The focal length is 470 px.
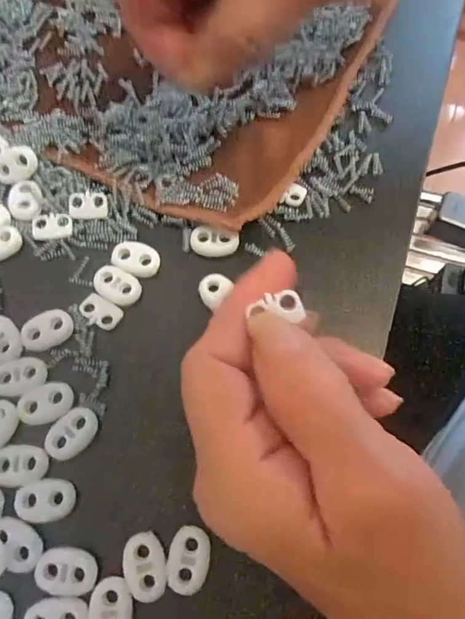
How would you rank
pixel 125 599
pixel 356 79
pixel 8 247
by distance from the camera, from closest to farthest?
pixel 125 599 < pixel 8 247 < pixel 356 79

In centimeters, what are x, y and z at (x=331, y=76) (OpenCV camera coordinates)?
(5.3, -12.4, 24.8)

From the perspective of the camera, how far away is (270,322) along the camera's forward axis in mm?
145

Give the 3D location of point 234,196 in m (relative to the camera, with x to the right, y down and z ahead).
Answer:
(0.001, -0.055, 0.226)

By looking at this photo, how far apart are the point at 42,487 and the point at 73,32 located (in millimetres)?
240

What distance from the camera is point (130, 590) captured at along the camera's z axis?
0.170 m

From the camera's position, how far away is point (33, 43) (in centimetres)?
26.2

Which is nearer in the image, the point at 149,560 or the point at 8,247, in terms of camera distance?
the point at 149,560

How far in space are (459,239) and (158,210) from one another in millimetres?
592

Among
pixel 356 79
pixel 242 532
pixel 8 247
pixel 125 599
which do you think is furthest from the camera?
pixel 356 79

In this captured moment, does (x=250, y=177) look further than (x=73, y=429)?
Yes

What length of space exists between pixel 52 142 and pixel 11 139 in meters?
0.019

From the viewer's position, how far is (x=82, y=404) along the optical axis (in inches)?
7.69

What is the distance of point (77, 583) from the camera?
6.71 inches

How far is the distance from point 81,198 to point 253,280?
104mm

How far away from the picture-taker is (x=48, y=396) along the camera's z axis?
7.64 inches

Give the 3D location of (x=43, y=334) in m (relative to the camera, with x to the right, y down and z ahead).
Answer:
(-0.083, 0.011, 0.205)

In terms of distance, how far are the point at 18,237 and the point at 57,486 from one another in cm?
11.5

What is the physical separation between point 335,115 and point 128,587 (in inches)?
9.27

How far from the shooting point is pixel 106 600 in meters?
0.170

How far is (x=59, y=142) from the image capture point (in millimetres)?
234

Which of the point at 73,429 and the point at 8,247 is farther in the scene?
the point at 8,247

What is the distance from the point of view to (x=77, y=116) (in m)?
0.244
